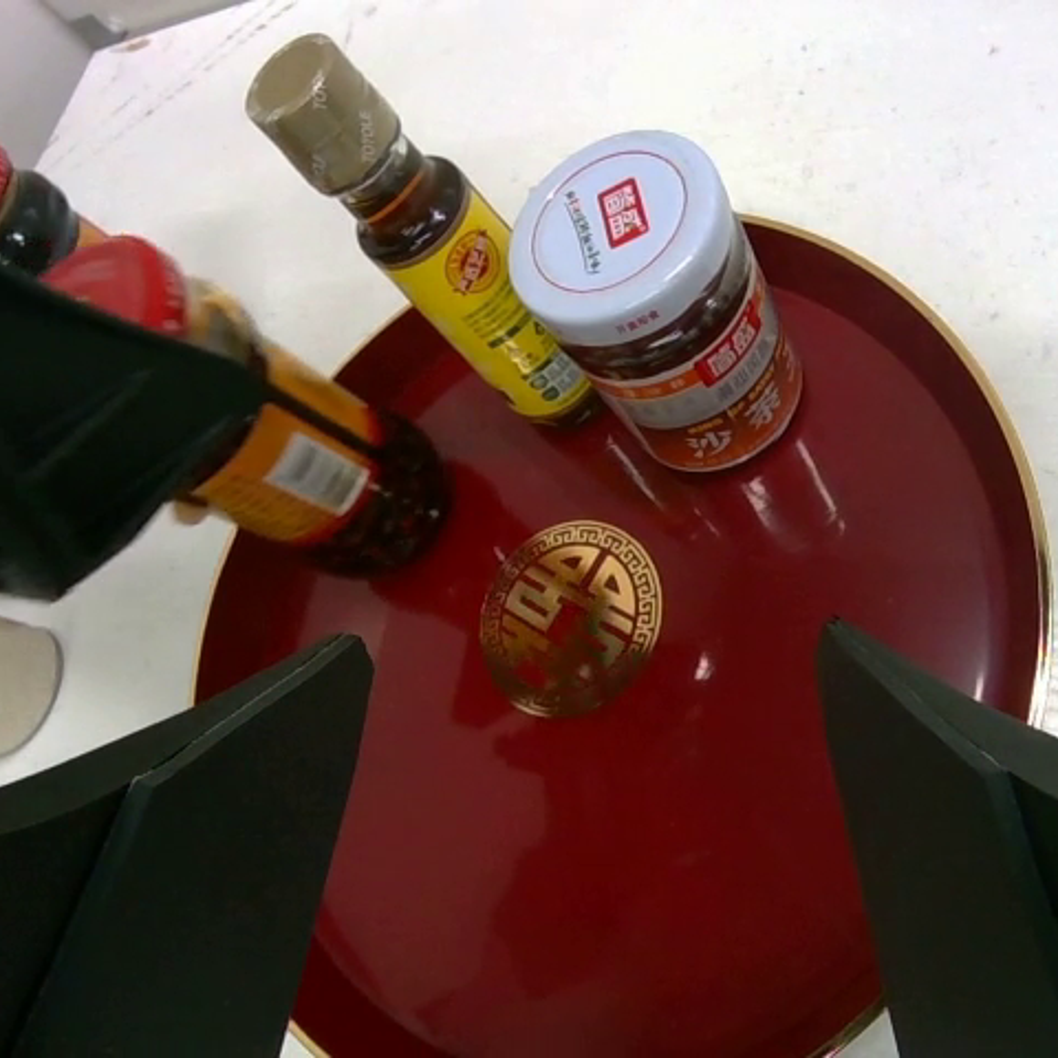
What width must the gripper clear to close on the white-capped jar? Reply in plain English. Around 2.2in across.
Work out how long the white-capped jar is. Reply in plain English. It's about 4.1in long.
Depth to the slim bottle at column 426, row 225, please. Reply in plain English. The slim bottle at column 426, row 225 sits about 9.4in away.
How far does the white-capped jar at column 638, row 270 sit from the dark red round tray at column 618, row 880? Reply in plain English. I get 7.0in.
